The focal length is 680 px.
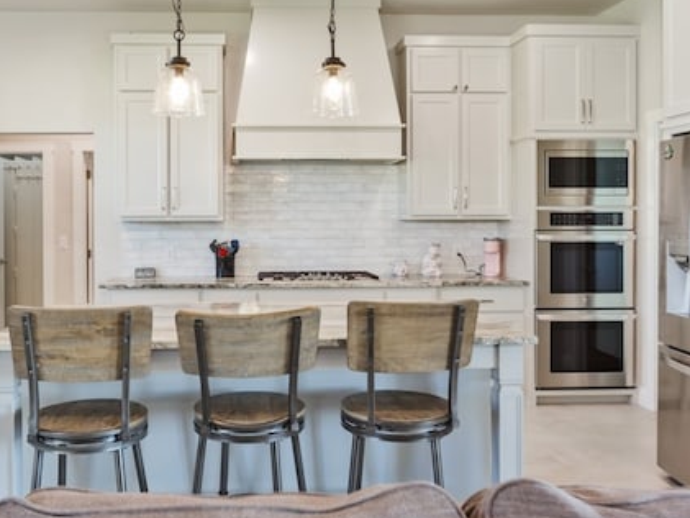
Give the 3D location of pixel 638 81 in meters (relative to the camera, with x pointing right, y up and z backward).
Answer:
(2.09, 1.27, -5.03)

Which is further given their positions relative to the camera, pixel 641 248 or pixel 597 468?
pixel 641 248

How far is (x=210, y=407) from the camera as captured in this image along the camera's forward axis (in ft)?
7.63

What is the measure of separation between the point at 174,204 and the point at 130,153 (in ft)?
1.56

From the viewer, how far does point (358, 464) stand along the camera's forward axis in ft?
7.95

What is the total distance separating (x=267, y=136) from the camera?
15.5ft

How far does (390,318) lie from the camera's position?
2276 millimetres

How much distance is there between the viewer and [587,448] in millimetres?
4051

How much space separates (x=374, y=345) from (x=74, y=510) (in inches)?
59.3

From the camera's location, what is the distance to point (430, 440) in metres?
2.38

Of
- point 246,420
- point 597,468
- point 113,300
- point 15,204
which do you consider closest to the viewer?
point 246,420

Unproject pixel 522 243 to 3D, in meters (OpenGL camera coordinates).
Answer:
(1.28, 0.11, -5.04)

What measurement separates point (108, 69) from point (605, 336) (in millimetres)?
4172

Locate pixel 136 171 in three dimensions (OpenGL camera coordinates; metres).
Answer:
(-1.49, 0.63, -4.78)

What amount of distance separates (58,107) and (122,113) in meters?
0.67

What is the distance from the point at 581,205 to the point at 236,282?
2.49m

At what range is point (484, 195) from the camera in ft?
16.8

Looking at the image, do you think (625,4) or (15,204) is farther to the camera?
(15,204)

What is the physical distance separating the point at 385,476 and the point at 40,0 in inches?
165

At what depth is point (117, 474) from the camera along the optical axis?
2.29 meters

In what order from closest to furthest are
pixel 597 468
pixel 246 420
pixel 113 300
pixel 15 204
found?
pixel 246 420 → pixel 597 468 → pixel 113 300 → pixel 15 204

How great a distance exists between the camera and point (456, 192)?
16.7ft
